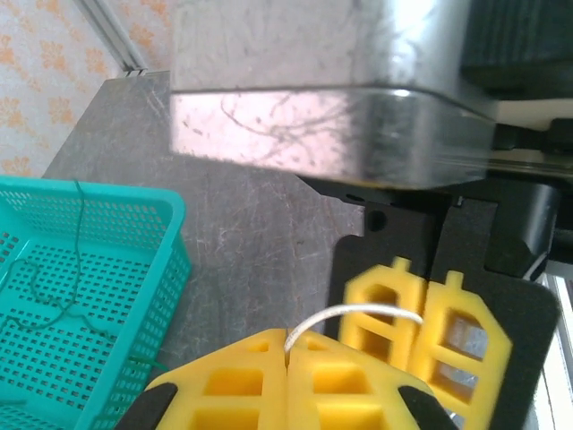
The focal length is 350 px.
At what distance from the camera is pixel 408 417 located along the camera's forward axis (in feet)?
0.18

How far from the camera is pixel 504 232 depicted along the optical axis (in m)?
0.08

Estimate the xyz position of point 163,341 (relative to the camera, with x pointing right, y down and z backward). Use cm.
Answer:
(-13.0, 13.8, -38.3)

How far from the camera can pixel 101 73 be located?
2.374 ft

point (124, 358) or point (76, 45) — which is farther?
point (76, 45)

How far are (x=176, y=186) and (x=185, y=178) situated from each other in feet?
0.06

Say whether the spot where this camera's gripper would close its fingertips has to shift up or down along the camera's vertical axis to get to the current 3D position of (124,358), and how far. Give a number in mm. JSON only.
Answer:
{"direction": "down", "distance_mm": 77}

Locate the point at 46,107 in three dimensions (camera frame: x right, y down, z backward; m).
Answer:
(-0.411, -0.189, -0.607)

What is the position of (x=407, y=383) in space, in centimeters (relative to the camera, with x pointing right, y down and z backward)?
(2.3, 3.1, -6.4)

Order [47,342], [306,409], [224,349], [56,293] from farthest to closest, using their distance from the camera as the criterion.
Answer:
1. [56,293]
2. [47,342]
3. [224,349]
4. [306,409]

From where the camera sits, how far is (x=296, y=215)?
43.5cm

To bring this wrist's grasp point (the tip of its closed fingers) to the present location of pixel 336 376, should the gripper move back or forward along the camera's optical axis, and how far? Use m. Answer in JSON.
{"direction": "back", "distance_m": 0.021}

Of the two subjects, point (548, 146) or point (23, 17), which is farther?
point (23, 17)

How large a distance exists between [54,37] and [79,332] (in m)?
0.53

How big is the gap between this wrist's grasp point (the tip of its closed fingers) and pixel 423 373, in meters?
0.04

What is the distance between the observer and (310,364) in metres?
0.07

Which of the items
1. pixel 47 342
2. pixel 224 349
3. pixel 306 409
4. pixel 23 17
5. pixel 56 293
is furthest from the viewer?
pixel 23 17

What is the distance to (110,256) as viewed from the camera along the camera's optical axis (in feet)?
1.51

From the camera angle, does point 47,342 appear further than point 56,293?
No

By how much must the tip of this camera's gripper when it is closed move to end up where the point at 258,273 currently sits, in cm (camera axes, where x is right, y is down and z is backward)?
(-2.8, 3.1, -31.0)

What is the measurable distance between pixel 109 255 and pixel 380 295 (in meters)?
0.44

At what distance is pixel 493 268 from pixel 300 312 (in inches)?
11.99

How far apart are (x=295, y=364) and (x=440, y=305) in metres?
0.04

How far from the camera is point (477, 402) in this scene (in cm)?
8.0

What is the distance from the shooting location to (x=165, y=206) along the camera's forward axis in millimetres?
361

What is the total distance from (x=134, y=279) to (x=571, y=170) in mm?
441

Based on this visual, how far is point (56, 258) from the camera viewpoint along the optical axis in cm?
48.2
